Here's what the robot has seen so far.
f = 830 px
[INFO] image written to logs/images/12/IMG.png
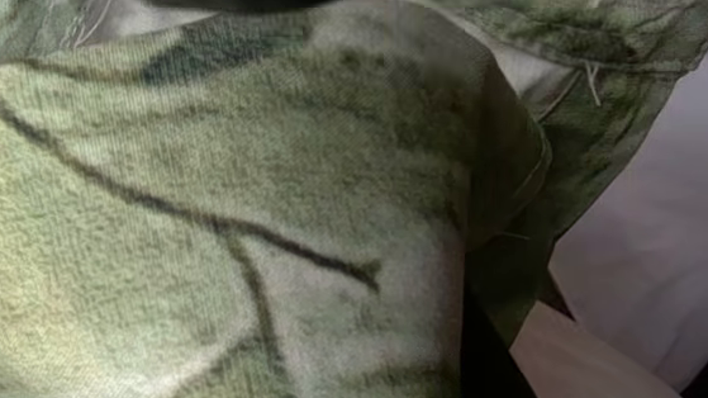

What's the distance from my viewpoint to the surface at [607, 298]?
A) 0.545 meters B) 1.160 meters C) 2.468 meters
B
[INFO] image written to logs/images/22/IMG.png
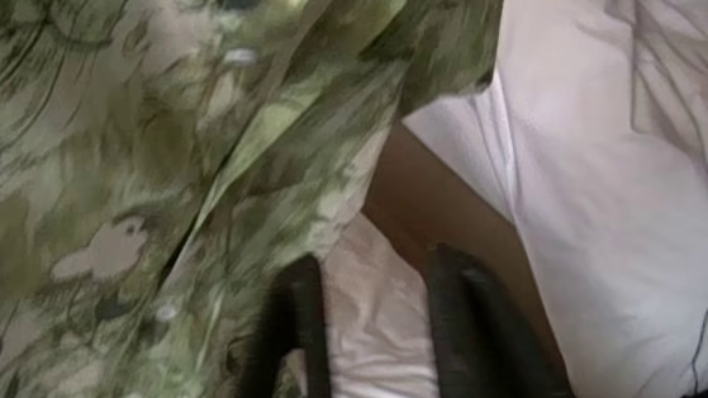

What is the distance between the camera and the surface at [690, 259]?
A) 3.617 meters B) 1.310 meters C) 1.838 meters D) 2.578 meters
B
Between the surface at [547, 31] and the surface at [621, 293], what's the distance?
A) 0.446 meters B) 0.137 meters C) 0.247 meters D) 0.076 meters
A
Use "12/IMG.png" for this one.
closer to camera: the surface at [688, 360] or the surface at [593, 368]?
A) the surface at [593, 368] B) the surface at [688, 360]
A
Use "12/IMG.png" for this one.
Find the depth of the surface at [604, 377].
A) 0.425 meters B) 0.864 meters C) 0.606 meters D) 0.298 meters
C
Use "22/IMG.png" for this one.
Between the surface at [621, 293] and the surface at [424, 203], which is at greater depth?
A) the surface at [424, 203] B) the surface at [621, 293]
A
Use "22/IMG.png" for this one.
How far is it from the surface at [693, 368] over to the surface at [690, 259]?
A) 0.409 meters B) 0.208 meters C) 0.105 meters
B
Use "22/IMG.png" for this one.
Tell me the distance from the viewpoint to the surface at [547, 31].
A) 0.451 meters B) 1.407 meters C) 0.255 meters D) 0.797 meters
B
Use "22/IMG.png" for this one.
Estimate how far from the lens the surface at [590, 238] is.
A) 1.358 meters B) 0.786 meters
A
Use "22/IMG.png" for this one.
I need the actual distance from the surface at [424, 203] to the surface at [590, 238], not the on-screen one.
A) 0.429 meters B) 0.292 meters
A
